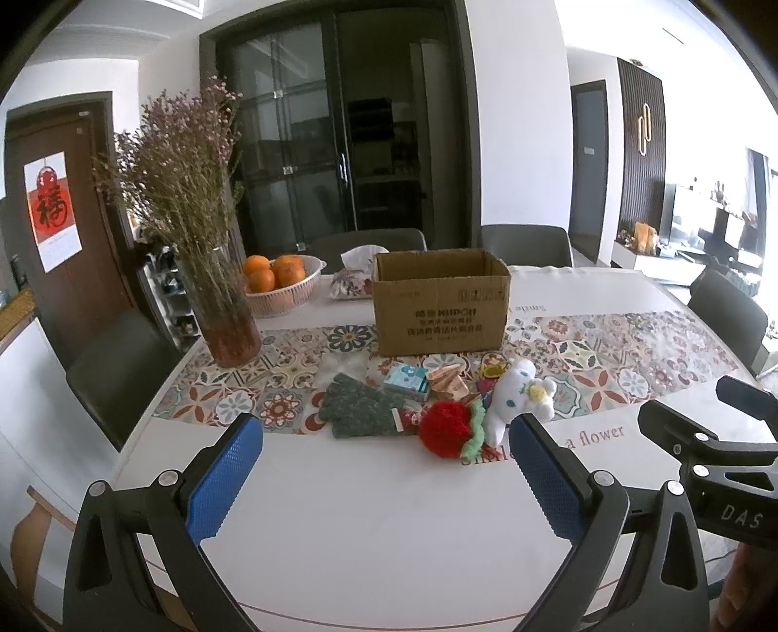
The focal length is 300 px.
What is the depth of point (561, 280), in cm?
77.8
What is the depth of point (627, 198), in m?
1.972
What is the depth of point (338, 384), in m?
0.466
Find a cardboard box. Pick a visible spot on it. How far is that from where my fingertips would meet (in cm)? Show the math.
Where the fingertips would meet: pixel (385, 408), depth ~ 13.1 cm
Cardboard box: pixel (438, 301), depth ~ 48.4 cm
Forward = object depth - fingertip depth = 48.4 - 13.1 = 35.3 cm
Right of the fingertips ~ 8.7 cm
Down from the fingertips ~ -8.2 cm
Total distance = sqrt(forward**2 + right**2 + down**2) = sqrt(35.3**2 + 8.7**2 + (-8.2)**2) = 37.3 cm
